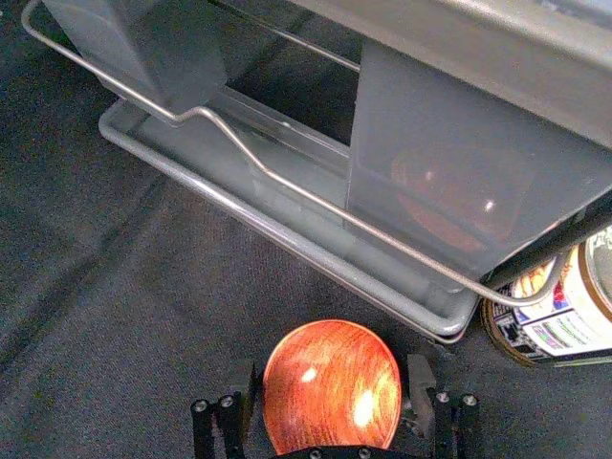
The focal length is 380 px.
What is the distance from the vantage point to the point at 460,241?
0.120m

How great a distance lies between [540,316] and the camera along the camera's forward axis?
139mm

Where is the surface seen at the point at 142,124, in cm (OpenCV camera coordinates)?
(-10.0, -6.5, 22.9)

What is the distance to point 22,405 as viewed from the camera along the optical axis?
0.185 m

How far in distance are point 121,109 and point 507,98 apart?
0.222 metres

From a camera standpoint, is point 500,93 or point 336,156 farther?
point 336,156

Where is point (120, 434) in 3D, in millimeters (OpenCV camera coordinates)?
(-89, 99, 180)

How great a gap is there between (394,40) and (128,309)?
19.0cm

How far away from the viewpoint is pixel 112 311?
0.658ft

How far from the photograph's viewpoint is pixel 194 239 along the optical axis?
0.213m

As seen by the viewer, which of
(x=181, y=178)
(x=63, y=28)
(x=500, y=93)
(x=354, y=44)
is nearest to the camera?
(x=500, y=93)

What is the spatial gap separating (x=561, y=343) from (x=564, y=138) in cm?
10.1

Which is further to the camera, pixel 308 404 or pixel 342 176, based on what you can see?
pixel 342 176

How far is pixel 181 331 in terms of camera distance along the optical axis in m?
0.196

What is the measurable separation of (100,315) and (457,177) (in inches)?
7.48

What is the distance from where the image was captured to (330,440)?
0.531ft

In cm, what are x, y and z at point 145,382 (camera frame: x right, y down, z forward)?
(-8.0, 7.7, 18.9)

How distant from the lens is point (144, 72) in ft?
0.515

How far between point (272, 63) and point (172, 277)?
15.9cm

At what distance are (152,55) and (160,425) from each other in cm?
16.9

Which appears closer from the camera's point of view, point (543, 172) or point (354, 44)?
point (543, 172)

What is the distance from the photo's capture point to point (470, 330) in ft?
0.627

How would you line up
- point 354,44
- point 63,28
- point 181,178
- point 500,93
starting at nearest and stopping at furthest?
point 500,93 → point 63,28 → point 181,178 → point 354,44
